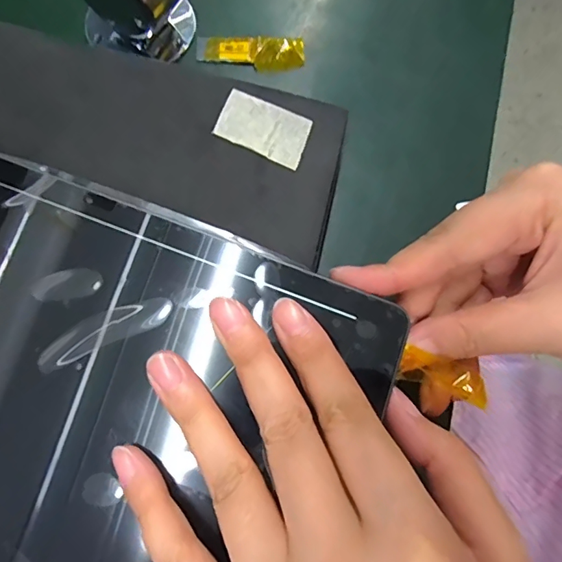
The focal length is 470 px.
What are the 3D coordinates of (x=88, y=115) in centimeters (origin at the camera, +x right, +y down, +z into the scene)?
(-7.9, -6.8, 19.1)

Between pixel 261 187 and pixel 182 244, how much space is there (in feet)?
0.134

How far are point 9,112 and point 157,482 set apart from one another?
0.155 metres

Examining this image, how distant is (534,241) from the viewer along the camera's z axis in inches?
6.50

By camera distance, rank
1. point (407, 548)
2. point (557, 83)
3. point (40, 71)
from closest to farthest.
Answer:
point (407, 548), point (40, 71), point (557, 83)

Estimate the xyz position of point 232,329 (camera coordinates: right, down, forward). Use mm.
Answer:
(-16, 16, 155)

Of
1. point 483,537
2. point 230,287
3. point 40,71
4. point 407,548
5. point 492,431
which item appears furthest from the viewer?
point 492,431

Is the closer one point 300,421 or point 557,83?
point 300,421

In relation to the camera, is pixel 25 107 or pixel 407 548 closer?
pixel 407 548

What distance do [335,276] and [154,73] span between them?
116mm

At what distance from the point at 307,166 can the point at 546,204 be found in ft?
0.292

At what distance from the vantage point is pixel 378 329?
169 mm

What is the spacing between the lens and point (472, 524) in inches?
5.55

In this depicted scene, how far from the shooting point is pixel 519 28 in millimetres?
1140

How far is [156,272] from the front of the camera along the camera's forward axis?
16.9 centimetres

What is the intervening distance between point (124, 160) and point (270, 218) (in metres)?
0.063

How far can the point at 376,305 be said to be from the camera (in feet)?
0.560

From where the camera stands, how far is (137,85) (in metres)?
0.195

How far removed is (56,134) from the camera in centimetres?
18.8

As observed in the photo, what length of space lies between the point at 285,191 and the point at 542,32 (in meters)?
1.273

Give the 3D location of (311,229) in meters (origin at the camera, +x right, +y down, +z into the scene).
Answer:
(0.012, -0.020, 0.185)

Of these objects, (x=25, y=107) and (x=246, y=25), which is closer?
(x=25, y=107)

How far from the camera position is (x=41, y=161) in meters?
0.185
